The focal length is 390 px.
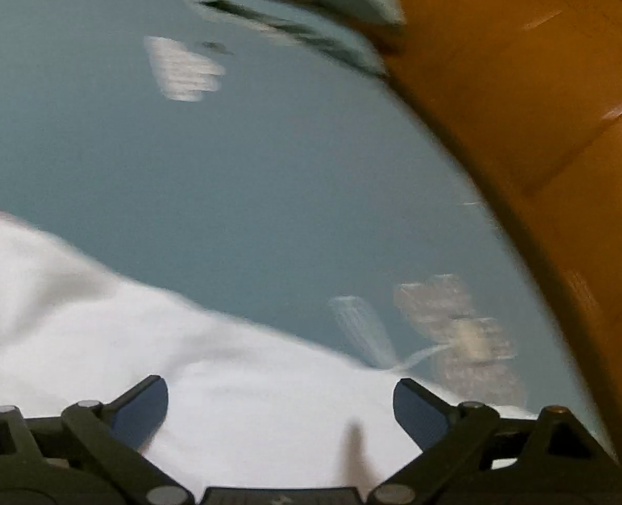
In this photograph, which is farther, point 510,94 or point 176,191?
point 510,94

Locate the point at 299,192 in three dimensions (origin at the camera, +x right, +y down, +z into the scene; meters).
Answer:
(-0.009, -0.048, 0.305)

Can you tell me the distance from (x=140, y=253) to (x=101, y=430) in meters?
0.118

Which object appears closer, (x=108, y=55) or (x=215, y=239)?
(x=215, y=239)

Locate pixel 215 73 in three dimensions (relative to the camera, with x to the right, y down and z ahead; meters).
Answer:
(-0.095, -0.189, 0.366)

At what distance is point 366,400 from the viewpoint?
19.9cm

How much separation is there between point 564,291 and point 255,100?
1.729 ft

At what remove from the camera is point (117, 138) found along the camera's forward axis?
0.223m

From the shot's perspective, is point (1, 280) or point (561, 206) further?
point (561, 206)

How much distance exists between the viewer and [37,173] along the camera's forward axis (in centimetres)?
16.9

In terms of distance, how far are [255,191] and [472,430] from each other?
0.729 feet

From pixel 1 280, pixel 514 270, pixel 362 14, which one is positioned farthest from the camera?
pixel 362 14

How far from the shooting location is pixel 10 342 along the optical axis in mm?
110

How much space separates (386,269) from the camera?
31.3cm

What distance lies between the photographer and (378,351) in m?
0.243

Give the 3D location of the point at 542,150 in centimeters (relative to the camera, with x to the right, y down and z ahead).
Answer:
(41.1, -18.9, 58.4)

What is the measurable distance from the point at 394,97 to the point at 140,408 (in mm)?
818

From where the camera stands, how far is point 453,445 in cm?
7.7

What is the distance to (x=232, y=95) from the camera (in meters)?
0.353

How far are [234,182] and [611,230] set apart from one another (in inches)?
22.93

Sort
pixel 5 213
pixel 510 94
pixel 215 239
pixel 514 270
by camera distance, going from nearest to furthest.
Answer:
pixel 5 213, pixel 215 239, pixel 514 270, pixel 510 94

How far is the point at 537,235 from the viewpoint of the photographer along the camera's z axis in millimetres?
562

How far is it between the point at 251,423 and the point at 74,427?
0.294 feet
